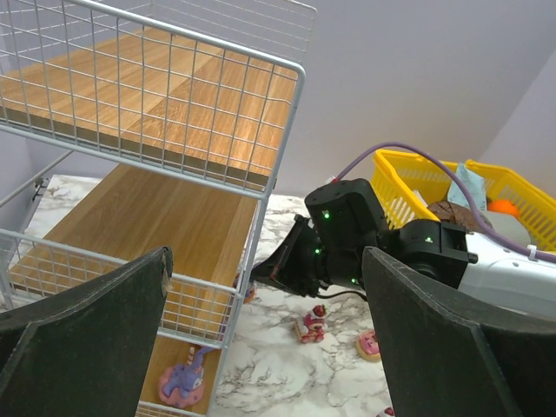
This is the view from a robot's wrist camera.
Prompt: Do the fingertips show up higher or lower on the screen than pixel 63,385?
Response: Higher

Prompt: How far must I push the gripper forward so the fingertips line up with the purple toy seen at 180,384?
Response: Approximately 3.1 cm

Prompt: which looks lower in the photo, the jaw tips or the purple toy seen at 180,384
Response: The purple toy seen at 180,384

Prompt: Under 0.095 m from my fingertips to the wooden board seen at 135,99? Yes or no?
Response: No

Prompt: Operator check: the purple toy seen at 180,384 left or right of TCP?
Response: Left

